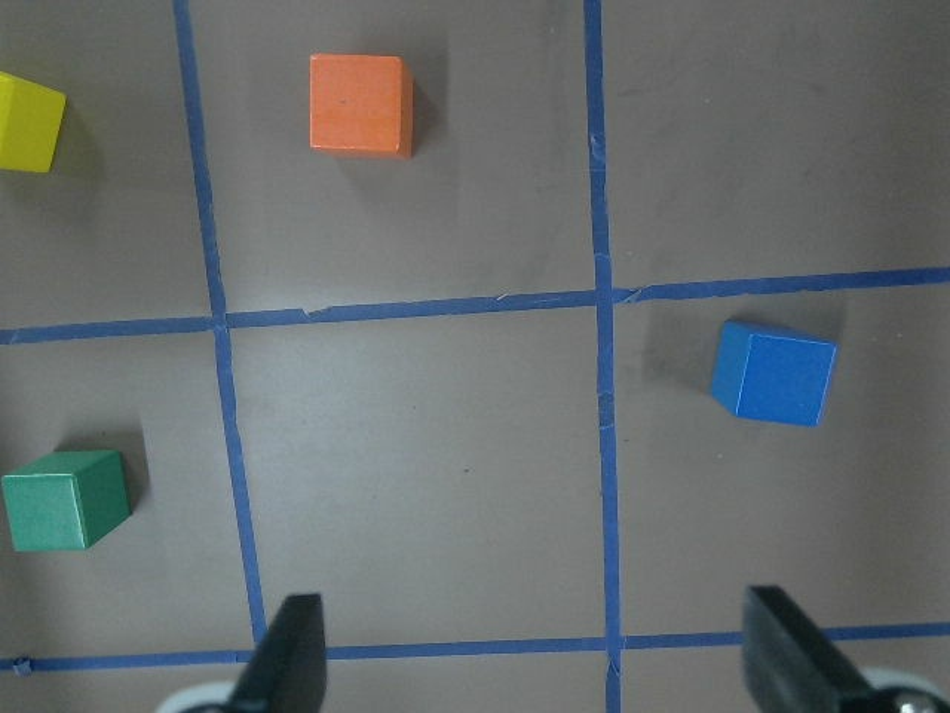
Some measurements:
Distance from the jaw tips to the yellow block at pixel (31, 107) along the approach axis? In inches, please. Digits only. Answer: 10.0
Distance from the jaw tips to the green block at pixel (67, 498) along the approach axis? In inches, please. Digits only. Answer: 9.8
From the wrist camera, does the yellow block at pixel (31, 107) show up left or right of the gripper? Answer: left
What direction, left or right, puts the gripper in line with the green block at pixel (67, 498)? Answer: left
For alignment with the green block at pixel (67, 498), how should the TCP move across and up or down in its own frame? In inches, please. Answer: left: 10.3, then down: 2.2
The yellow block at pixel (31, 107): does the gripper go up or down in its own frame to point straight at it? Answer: up
